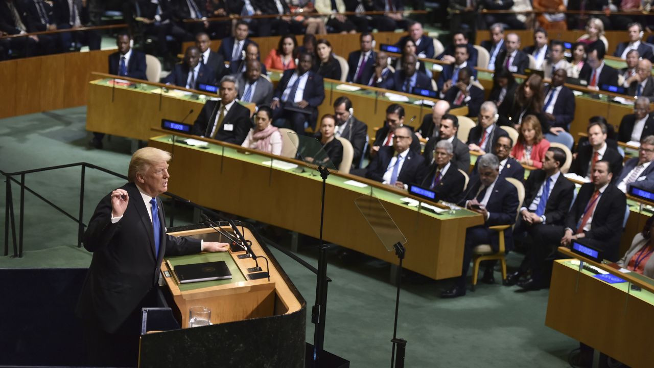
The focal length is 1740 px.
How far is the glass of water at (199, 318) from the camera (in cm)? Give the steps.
Edge pixels: (188, 316), (210, 316)
Real size: about 8.9 cm
Size in the image = 210 - 188 = 22 px
Distance from the camera = focal length * real size / size in the image = 1740 * 8.9 / 22 = 703.9 cm
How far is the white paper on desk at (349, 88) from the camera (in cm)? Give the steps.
Edge pixels: (336, 85), (359, 89)
Real size: about 26.6 cm
Size in the image = sqrt((359 - 336)^2 + (89 - 85)^2) = 23 px
Distance from the camera = focal length * real size / size in the image = 1740 * 26.6 / 23 = 2012.3 cm
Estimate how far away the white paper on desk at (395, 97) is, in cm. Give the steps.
Edge pixels: (384, 95), (409, 100)
Real size: about 27.5 cm
Size in the image = sqrt((409 - 384)^2 + (100 - 95)^2) = 25 px
Distance from the camera = focal length * real size / size in the image = 1740 * 27.5 / 25 = 1914.0 cm
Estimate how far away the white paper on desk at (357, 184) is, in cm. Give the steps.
Edge pixels: (345, 181), (367, 186)
Real size: about 17.5 cm
Size in the image = sqrt((367 - 345)^2 + (186 - 181)^2) = 23 px
Distance from the camera = focal length * real size / size in the image = 1740 * 17.5 / 23 = 1323.9 cm
